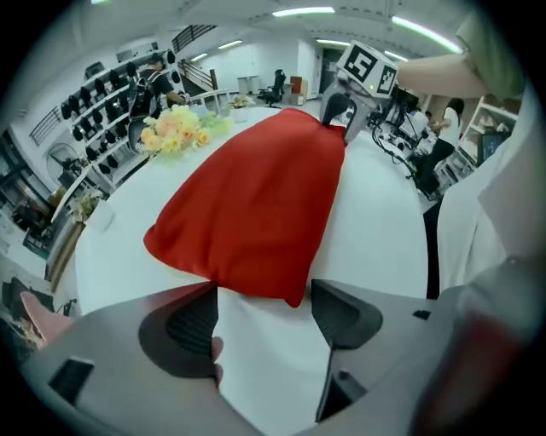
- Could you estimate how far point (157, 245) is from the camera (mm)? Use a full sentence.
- The camera sees point (157, 245) at a depth of 124 mm.
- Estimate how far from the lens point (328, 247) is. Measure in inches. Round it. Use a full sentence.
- From the lens, point (328, 247) is about 5 in away.
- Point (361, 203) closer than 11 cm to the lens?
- no
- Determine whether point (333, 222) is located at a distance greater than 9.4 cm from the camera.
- yes
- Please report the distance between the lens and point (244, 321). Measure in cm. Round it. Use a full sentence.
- The depth of point (244, 321) is 9 cm.
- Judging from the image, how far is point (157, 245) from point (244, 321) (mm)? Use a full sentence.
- Between point (157, 245) and point (244, 321), the distance is 132 mm.
